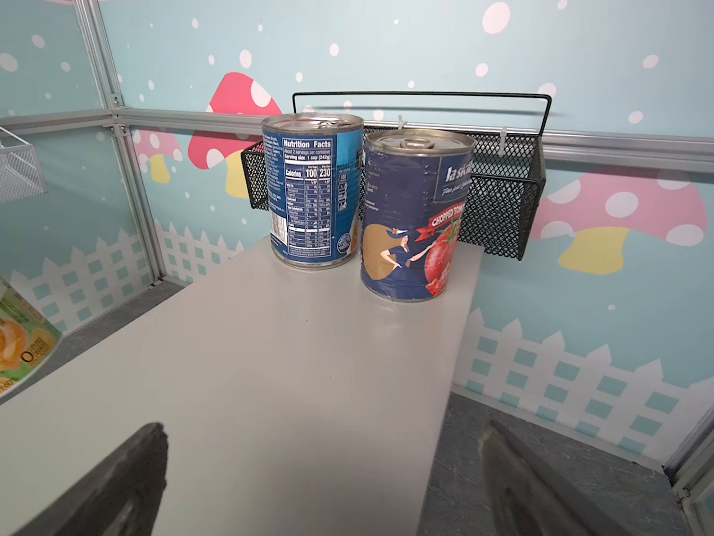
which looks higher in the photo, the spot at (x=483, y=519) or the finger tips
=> the finger tips
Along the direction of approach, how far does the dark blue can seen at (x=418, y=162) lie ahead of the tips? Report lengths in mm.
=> 142
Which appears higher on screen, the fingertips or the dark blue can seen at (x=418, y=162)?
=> the dark blue can seen at (x=418, y=162)
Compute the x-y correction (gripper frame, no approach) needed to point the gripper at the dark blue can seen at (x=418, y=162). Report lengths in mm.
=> right 62, up 49
